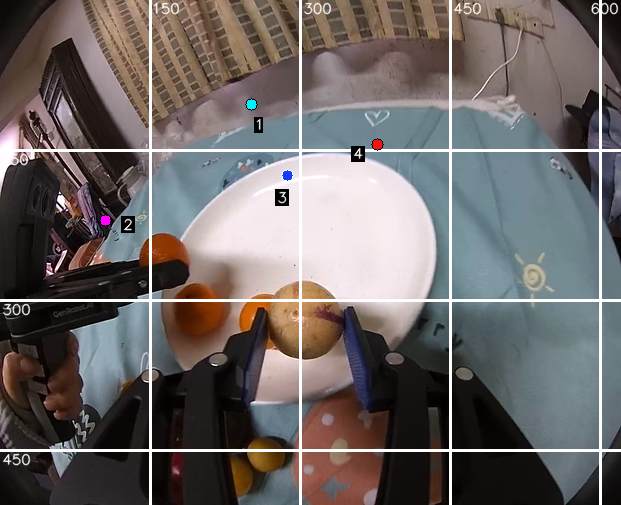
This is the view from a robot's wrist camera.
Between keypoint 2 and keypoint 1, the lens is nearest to keypoint 1.
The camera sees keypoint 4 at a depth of 28 centimetres.
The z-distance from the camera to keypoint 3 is 27 centimetres.
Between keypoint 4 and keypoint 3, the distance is 13 centimetres.
